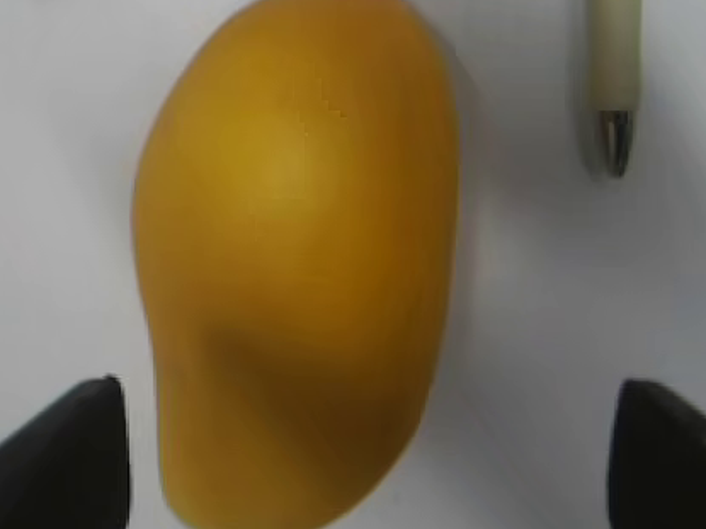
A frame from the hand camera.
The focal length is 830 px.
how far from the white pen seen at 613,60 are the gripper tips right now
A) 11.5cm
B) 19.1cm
A)

